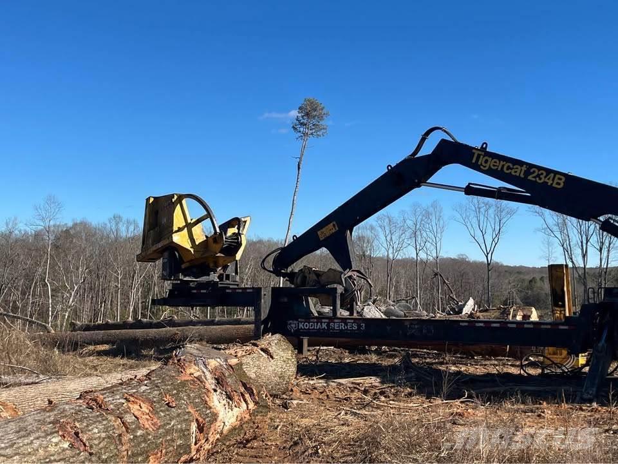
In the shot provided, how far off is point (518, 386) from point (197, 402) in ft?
15.9

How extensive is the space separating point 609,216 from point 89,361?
9.98 m

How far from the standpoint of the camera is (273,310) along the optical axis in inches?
391

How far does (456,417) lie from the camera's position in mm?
5922

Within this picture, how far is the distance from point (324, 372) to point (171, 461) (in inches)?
201

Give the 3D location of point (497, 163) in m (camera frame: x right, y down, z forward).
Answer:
(2.94, -1.07, 8.35)

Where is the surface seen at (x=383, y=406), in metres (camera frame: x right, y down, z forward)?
(0.92, 2.14, 6.58)

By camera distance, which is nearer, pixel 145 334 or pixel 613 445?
pixel 613 445

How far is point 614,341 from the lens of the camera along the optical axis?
7301mm

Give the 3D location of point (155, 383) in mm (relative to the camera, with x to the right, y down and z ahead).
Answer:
(-1393, 1375, 4871)

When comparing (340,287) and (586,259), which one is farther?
(586,259)

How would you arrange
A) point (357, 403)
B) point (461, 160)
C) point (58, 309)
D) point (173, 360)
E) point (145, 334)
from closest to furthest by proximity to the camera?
1. point (173, 360)
2. point (357, 403)
3. point (461, 160)
4. point (145, 334)
5. point (58, 309)

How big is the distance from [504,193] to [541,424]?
13.7 ft

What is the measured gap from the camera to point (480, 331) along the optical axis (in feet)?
26.5

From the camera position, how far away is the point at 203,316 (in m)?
34.2

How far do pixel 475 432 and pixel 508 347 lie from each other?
20.4 feet

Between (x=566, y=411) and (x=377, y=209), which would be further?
(x=377, y=209)

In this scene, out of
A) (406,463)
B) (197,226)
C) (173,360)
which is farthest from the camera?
(197,226)

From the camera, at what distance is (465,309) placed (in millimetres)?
13930

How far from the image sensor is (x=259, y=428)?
5.67 m

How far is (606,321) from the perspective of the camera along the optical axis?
734 cm

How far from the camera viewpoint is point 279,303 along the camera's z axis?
32.6 ft

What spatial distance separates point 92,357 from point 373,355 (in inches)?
247
